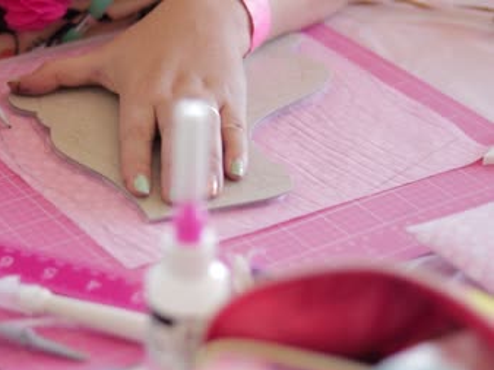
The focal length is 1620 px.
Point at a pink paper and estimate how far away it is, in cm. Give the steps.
Pixel: (297, 138)
Edge pixels: (12, 168), (481, 146)
Size in the image = √((481 − 12)² + (168 − 146)²) = 470 px
Actual size ≈ 30.2 cm
Distance from the camera = focal length × actual size ÷ size in the image = 1620 × 30.2 ÷ 470 = 104.1 cm
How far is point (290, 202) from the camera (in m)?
0.988
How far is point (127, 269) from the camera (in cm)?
91.8
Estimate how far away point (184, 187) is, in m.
0.722
